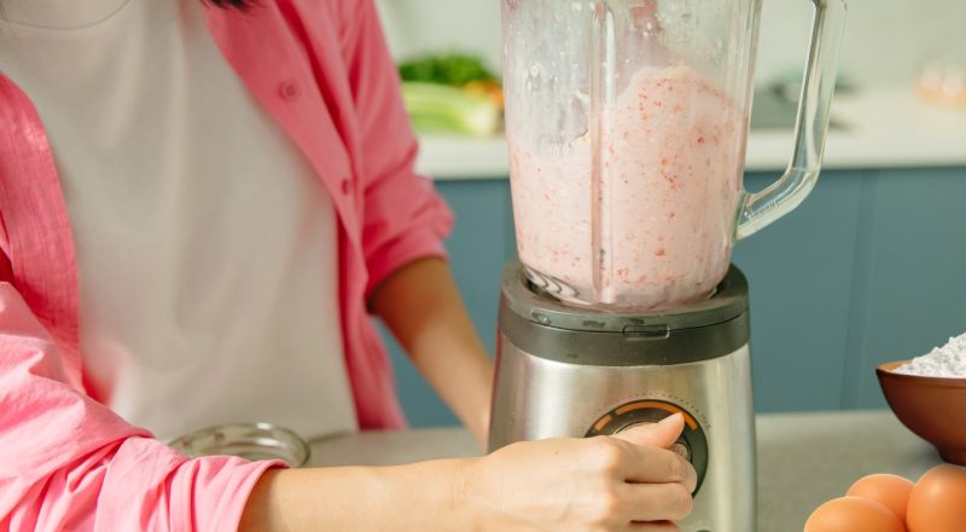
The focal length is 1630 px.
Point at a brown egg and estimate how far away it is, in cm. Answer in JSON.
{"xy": [885, 492], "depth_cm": 110.2}
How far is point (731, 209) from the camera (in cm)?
110.2
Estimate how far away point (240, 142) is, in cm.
132.1
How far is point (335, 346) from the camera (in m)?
1.45
